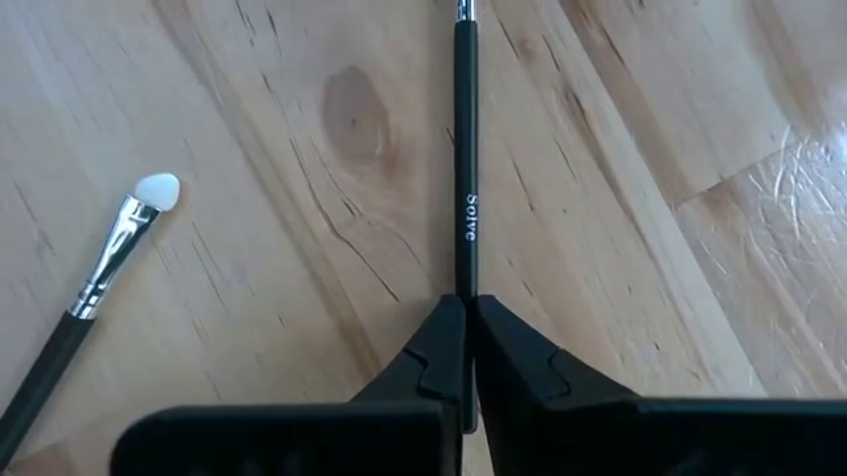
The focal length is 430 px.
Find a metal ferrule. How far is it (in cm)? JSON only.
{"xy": [136, 216], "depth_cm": 8.2}
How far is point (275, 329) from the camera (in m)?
0.084
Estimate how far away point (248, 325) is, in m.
0.083
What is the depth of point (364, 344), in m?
0.086
